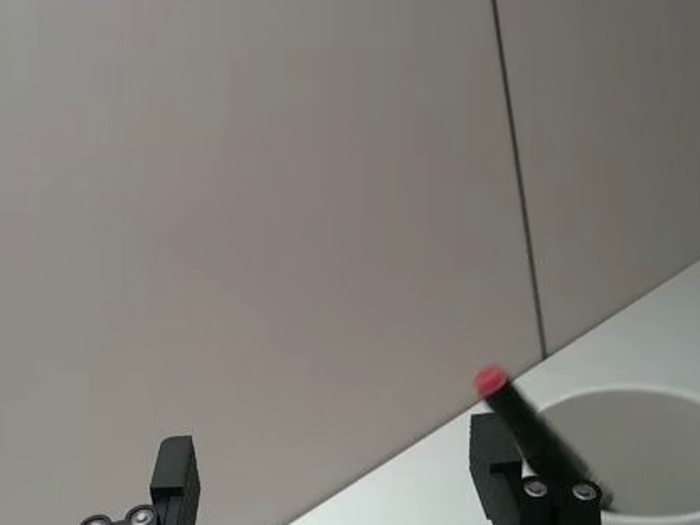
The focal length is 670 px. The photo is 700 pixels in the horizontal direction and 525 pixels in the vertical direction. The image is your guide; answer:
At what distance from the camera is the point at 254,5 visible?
1.220 ft

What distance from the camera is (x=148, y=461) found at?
14.76 inches

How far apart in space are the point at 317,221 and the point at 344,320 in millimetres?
71

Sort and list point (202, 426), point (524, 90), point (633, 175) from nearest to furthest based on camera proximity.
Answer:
1. point (202, 426)
2. point (524, 90)
3. point (633, 175)

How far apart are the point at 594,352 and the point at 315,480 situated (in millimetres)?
262

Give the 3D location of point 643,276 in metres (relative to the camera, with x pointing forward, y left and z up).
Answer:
(0.641, -0.275, -0.013)

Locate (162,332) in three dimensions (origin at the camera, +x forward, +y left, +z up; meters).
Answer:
(0.368, 0.105, -0.039)

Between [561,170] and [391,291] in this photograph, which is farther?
[561,170]

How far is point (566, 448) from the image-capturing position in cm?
28.0

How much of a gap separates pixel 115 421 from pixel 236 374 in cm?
7.5

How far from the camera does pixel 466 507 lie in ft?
1.402

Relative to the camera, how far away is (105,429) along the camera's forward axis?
0.357 m

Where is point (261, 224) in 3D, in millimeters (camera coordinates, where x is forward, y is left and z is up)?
(396, 53, 23)

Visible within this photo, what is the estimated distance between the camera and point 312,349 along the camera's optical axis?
430mm

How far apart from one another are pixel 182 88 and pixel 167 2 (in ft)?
0.150

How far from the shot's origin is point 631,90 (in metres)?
0.587

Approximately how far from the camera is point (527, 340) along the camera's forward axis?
556 millimetres

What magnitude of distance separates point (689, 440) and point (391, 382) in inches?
8.48

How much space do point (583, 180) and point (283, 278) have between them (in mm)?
296

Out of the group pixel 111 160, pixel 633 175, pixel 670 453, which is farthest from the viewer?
pixel 633 175

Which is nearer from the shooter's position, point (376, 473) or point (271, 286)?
point (271, 286)

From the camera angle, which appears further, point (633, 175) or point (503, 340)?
point (633, 175)

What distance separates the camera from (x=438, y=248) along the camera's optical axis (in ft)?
1.583
